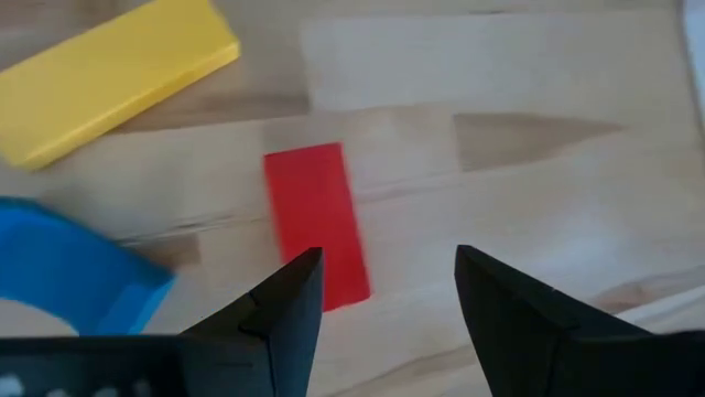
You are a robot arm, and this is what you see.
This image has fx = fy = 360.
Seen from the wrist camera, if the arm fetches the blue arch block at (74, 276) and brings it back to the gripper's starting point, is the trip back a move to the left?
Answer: no
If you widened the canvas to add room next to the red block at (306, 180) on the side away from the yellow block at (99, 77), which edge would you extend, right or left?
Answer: right
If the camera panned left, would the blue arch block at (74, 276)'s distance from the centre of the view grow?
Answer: no
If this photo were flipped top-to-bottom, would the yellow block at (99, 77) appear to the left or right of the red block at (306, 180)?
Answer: left
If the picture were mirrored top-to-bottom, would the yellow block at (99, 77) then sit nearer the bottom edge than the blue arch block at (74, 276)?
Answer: yes
